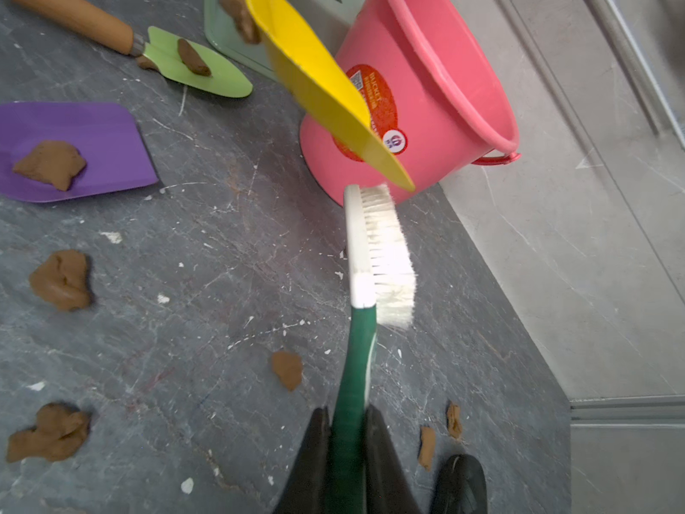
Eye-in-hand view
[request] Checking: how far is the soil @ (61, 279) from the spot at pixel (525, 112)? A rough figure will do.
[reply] roughly 61cm
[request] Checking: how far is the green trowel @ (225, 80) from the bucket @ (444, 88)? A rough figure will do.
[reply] roughly 23cm
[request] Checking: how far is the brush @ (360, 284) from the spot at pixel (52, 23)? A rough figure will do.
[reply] roughly 32cm
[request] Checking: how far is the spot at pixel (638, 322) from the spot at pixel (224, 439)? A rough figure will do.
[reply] roughly 68cm
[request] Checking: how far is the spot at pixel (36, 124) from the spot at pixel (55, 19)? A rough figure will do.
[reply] roughly 9cm
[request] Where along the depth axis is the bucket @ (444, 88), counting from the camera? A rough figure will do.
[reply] 21cm or so.
